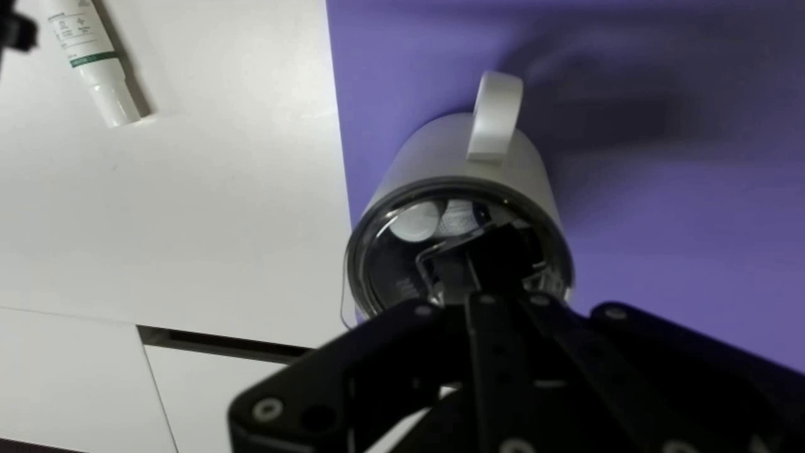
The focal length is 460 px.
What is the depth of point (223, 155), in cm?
27.7
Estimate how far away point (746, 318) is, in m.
0.266
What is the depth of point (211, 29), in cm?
24.3
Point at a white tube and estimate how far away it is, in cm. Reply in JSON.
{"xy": [73, 19], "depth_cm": 23.6}
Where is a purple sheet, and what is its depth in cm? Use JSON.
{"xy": [663, 115], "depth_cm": 22.4}
